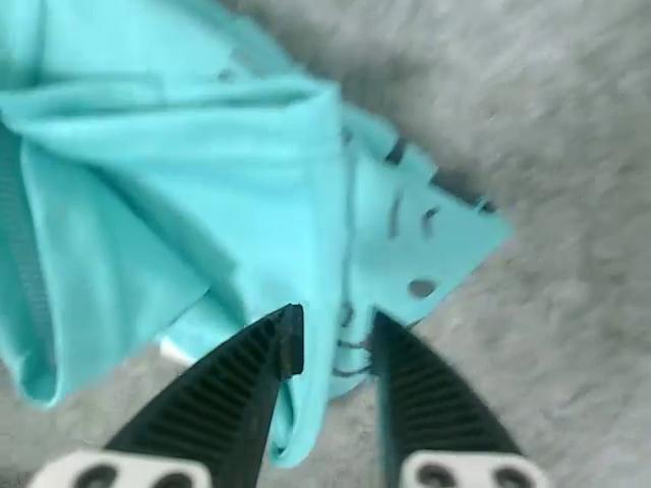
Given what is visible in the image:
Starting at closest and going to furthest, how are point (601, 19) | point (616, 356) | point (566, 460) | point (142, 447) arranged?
1. point (142, 447)
2. point (601, 19)
3. point (616, 356)
4. point (566, 460)

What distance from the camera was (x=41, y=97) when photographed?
15.6 centimetres

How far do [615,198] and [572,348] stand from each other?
6.9 cm

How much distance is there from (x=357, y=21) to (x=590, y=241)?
0.120 metres

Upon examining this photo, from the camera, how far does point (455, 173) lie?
16.9 cm

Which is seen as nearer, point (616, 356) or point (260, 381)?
point (260, 381)

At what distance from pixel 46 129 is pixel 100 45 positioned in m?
0.036

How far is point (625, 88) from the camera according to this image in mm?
156

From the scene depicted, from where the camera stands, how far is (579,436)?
8.84 inches

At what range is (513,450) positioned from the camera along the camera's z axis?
78mm

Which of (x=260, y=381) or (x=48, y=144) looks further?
(x=48, y=144)

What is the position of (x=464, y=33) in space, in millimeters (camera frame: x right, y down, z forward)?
(42, -68, 149)

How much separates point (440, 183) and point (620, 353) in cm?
11.6

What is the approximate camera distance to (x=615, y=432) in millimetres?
223

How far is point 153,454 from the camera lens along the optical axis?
7.7cm

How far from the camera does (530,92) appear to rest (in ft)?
0.513

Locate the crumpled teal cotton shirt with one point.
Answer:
(192, 172)

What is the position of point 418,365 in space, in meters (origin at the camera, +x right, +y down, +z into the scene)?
(0.019, 0.027, 0.104)
